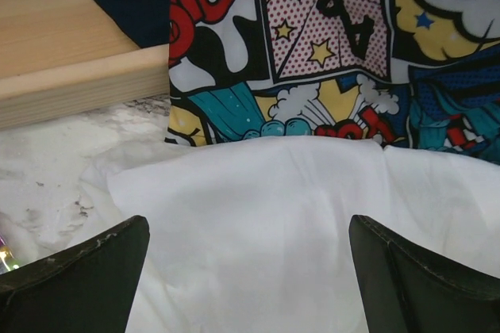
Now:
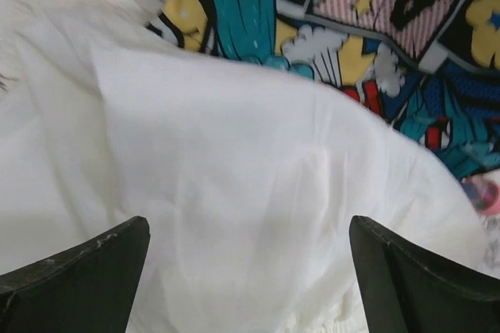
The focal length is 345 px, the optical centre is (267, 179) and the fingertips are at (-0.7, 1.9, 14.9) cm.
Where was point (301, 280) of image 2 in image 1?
[331, 319]
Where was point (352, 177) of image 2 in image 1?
[353, 207]
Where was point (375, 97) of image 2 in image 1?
[378, 120]
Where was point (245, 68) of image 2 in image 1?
[222, 149]
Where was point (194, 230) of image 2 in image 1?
[226, 289]
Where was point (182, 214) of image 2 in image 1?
[215, 278]
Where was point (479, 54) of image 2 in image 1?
[431, 53]
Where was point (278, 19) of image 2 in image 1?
[256, 96]
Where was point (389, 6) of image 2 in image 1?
[346, 44]
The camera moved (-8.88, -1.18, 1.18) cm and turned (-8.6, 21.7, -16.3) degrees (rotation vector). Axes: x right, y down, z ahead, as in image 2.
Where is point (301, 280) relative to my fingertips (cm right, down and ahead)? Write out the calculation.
Same point in image 1: (331, 319)
Lens distortion: small
With the camera's turn undone = (331, 319) rotated by (8.6, -21.7, 16.3) degrees = (166, 258)
Shift in x = 166 − 301 = -135 px
Pixels from centre = 166 − 267 = -101 px
Depth = (focal length × move right − pixels from centre × move ahead) / shift = (345 × (-8.88) − (-101) × 1.18) / (-135) = (-3063.6 − (-119.18)) / (-135) = -2944.42 / (-135) = 21.8 cm
Right of the camera = (x − centre x) × depth / focal length = (301 − 267) × 21.8 / 345 = 2.1 cm
Down from the camera = (y − centre y) × depth / focal length = (280 − 179) × 21.8 / 345 = 6.4 cm
From the fingertips = (right, down, depth) − fingertips = (2.1, 6.4, 21.8) − (-0.7, 1.9, 14.9) = (2.8, 4.5, 6.9) cm
Between the fingers? no
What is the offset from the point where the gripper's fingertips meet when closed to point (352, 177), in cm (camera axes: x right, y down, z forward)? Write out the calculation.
Same point in image 1: (353, 207)
Lens distortion: small
With the camera's turn undone = (353, 207) rotated by (8.6, -21.7, 16.3) degrees = (218, 159)
Shift in x = 218 − 352 = -134 px
Pixels from centre = 218 − 267 = -49 px
Depth = (focal length × move right − pixels from centre × move ahead) / shift = (345 × (-8.88) − (-49) × 1.18) / (-134) = (-3063.6 − (-57.82)) / (-134) = -3005.78 / (-134) = 22.4 cm
Right of the camera = (x − centre x) × depth / focal length = (352 − 267) × 22.4 / 345 = 5.5 cm
Down from the camera = (y − centre y) × depth / focal length = (177 − 179) × 22.4 / 345 = -0.1 cm
From the fingertips = (right, down, depth) − fingertips = (5.5, -0.1, 22.4) − (-0.7, 1.9, 14.9) = (6.2, -2.0, 7.5) cm
Between the fingers? no
